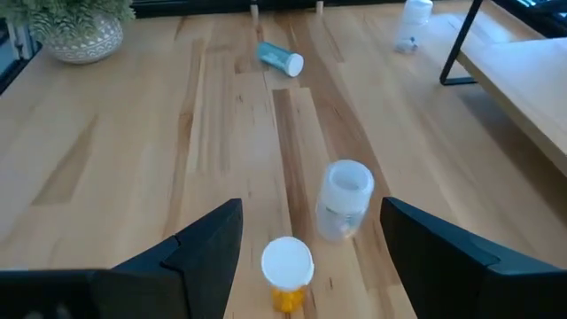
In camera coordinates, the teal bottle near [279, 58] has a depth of 35.4 centimetres.
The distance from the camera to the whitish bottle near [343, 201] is 17.5 centimetres.
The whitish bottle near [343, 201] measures 3.3 centimetres across.
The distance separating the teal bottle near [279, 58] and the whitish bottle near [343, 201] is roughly 23.8 centimetres.
